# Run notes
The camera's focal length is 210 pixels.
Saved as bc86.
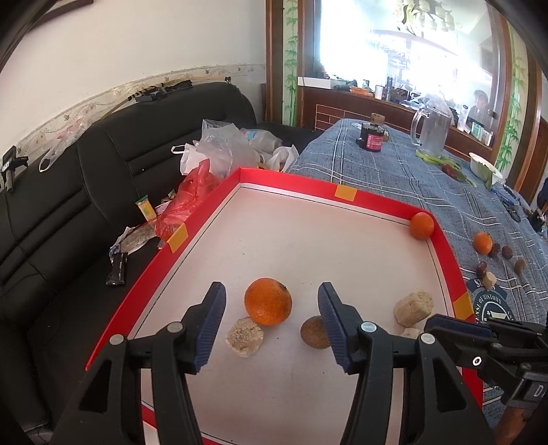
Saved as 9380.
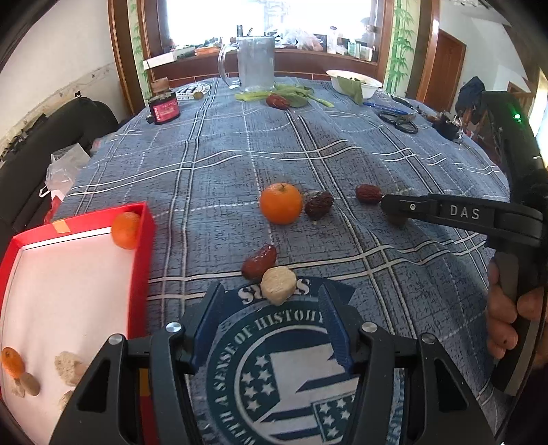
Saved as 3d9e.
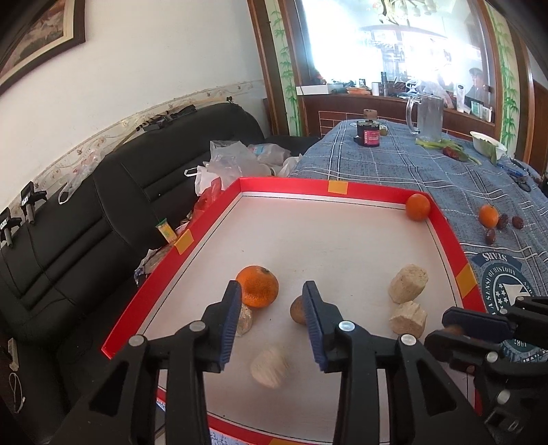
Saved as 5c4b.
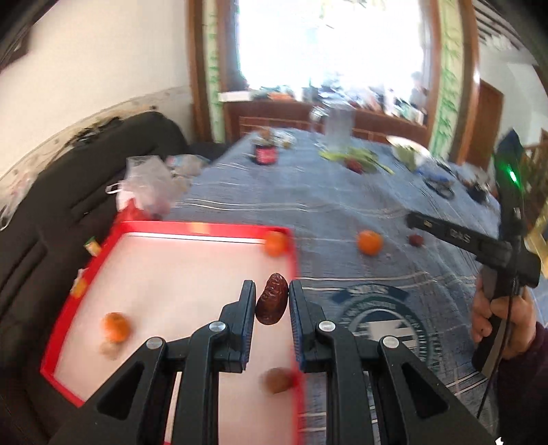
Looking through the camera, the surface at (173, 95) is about 1.236 m away.
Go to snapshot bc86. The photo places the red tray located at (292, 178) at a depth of 0.250 m.
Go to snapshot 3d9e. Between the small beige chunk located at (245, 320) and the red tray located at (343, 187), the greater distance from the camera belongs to the red tray.
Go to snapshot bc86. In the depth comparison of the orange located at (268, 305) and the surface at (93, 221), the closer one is the orange located at (268, 305).
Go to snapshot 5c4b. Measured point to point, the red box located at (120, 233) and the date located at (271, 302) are 0.283 m apart.
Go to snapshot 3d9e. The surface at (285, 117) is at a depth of 1.445 m.
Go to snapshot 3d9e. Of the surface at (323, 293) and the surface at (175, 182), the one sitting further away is the surface at (175, 182).
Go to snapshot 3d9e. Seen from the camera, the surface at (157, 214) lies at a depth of 0.818 m.
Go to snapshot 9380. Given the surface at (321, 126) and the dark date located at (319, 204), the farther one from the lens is the surface at (321, 126).
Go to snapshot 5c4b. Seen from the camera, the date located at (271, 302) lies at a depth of 0.113 m.
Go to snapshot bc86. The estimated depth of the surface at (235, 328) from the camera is 0.116 m.
